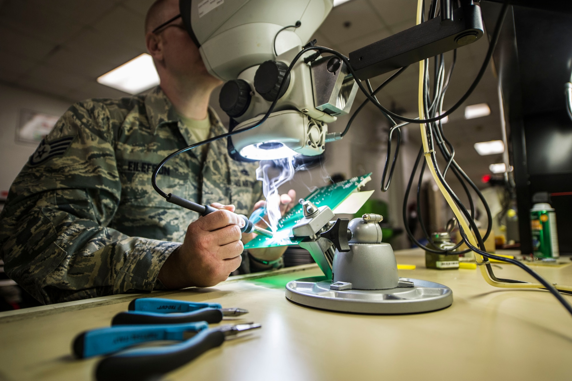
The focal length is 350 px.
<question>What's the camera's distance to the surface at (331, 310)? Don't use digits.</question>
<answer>forty-one centimetres</answer>
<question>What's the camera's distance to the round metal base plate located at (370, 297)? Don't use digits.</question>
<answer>forty-one centimetres</answer>
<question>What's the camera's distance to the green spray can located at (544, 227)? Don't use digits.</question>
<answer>eighty-eight centimetres</answer>
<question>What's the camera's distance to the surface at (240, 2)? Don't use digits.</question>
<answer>fifty-nine centimetres</answer>
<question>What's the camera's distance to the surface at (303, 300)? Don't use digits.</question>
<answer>forty-four centimetres</answer>
